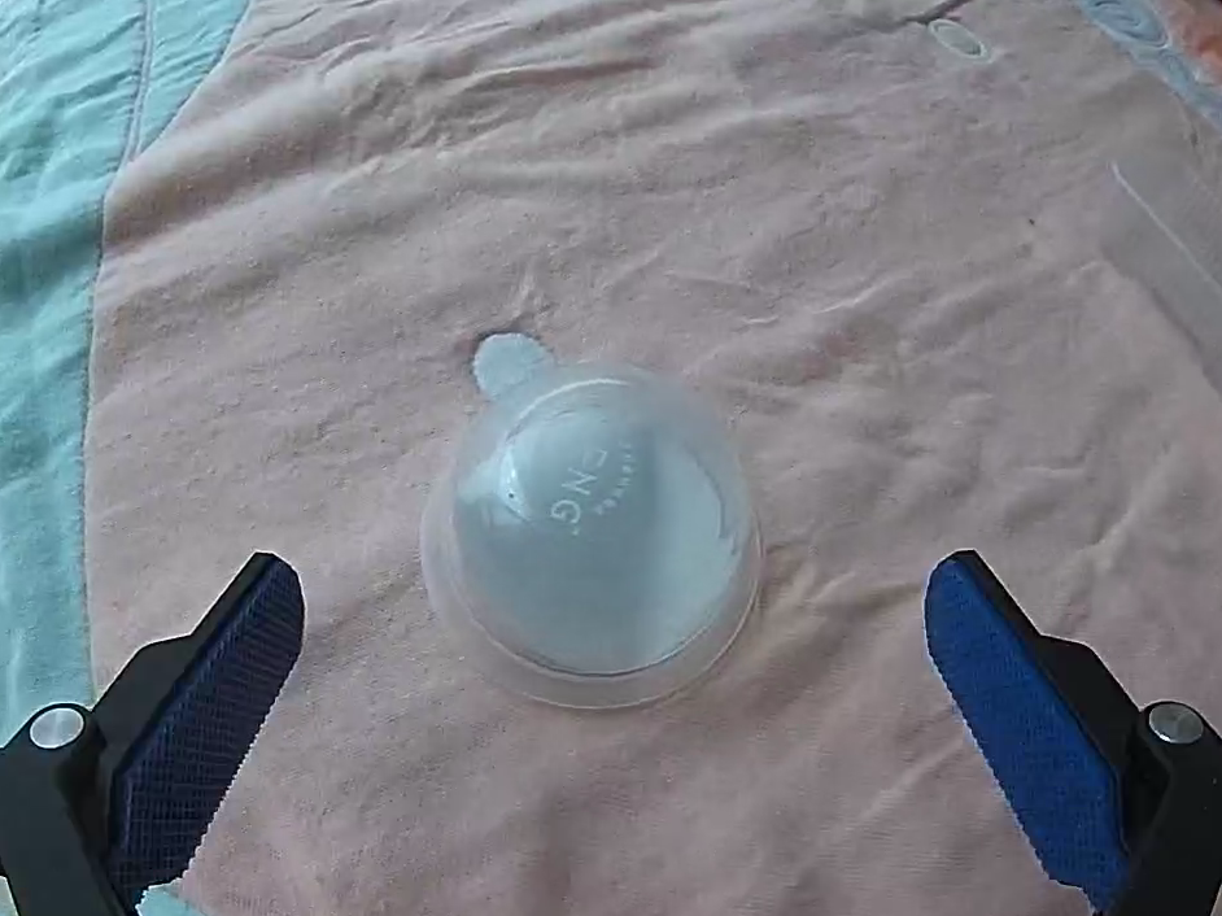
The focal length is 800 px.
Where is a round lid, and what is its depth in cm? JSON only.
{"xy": [592, 549], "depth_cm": 15.7}
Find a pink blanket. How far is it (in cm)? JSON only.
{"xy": [663, 57], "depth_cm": 24.9}
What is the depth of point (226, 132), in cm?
21.3
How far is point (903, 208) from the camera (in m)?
0.223
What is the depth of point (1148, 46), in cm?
31.8
